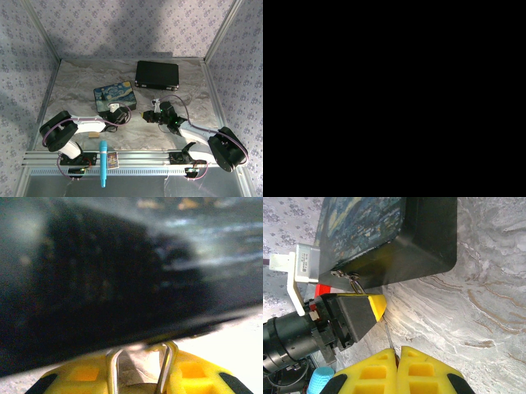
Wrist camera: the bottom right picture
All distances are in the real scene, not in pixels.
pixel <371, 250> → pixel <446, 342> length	114 millimeters
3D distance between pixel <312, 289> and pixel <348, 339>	448 millimeters
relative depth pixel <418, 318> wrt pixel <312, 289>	-372 millimeters
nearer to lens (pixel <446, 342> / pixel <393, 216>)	Pixel <393, 216>
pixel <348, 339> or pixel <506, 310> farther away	Pixel <348, 339>
